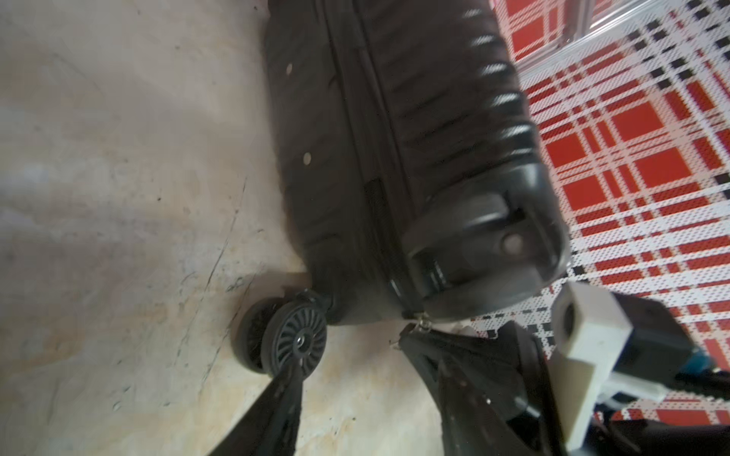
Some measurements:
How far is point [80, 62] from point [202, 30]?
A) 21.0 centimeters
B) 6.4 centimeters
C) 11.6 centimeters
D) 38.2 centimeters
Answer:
C
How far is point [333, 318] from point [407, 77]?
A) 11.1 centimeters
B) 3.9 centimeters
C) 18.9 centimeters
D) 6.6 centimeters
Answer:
C
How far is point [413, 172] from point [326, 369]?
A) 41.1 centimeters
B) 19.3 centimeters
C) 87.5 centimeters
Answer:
B
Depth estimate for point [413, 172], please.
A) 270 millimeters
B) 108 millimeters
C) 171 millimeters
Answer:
C
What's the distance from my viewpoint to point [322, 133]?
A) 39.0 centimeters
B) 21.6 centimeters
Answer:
B
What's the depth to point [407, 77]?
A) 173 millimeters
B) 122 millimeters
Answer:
A
